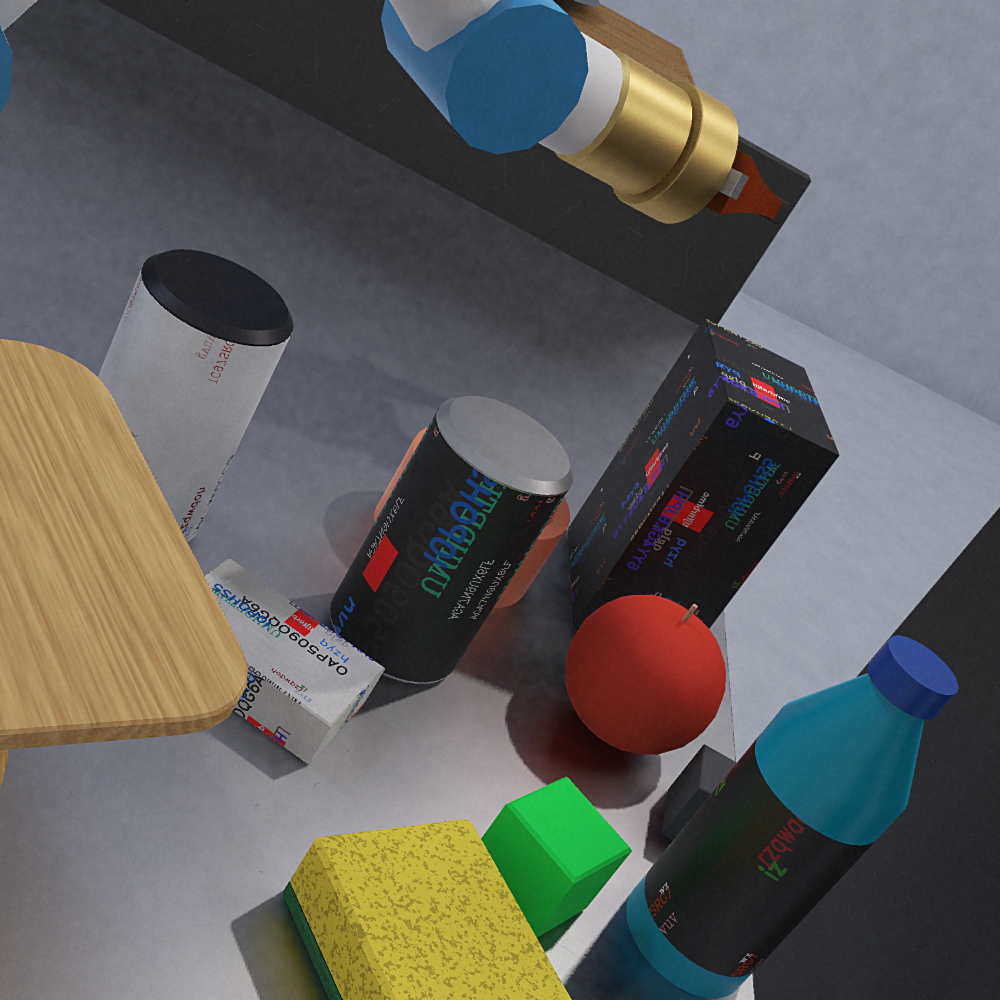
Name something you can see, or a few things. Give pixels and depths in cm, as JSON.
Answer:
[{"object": "box", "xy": [291, 665], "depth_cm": 54.8}, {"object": "bottle", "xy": [787, 822], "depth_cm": 50.2}]

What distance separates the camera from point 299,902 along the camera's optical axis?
1.562 feet

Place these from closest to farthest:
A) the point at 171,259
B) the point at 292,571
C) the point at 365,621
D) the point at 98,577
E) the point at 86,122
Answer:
the point at 98,577, the point at 171,259, the point at 365,621, the point at 292,571, the point at 86,122

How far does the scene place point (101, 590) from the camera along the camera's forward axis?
0.408m

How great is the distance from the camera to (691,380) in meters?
0.706

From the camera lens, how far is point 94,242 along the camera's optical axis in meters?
0.800

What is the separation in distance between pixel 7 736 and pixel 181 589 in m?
0.087

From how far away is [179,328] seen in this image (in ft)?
1.750

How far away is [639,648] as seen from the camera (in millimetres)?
614

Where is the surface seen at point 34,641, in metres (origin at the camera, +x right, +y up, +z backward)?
(-0.131, -0.040, -0.378)

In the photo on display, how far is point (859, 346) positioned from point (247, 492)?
354.2 centimetres

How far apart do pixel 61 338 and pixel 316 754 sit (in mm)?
289

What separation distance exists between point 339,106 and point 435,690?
0.690 meters

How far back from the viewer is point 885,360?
4.001 m

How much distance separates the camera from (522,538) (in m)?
0.574

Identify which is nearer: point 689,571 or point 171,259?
point 171,259

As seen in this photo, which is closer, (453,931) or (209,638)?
(209,638)

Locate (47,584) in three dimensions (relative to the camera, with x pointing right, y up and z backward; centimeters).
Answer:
(-13.4, -2.5, -39.9)
